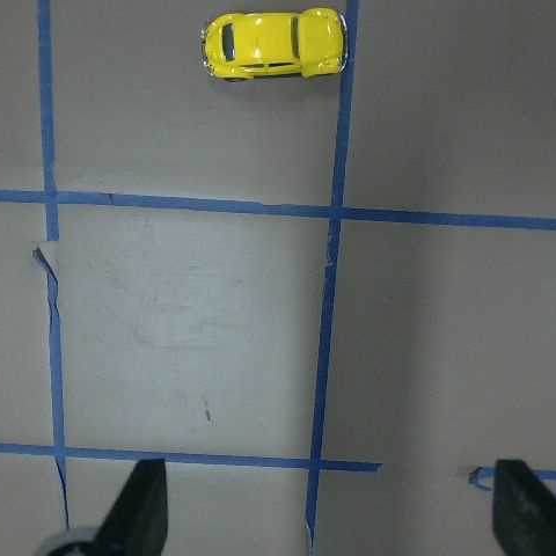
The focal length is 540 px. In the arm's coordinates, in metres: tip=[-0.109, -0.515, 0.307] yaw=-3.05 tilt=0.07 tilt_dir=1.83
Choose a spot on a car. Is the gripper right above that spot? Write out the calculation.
Car: at (247, 46)
Where the gripper would land: (296, 282)
Offset right in the picture ≈ -0.034 m
Offset up in the picture ≈ 0.187 m
Picture right, in the arm's axes = (cos(yaw), sin(yaw)) = (cos(-3.05), sin(-3.05)) = (-0.996, -0.091)
Picture up, in the arm's axes = (-sin(yaw), cos(yaw)) = (0.091, -0.996)
Move = offset right × picture right + offset up × picture up = -0.034 × (-0.996, -0.091) + 0.187 × (0.091, -0.996) = (0.051, -0.183) m
Goal = tip + move = (-0.109, -0.515) + (0.051, -0.183) = (-0.058, -0.698) m
Distance to move = √(0.051² + (-0.183)²) = 0.190 m
Lined up (within 0.02 m)? 0.190 ≥ 0.02, so no
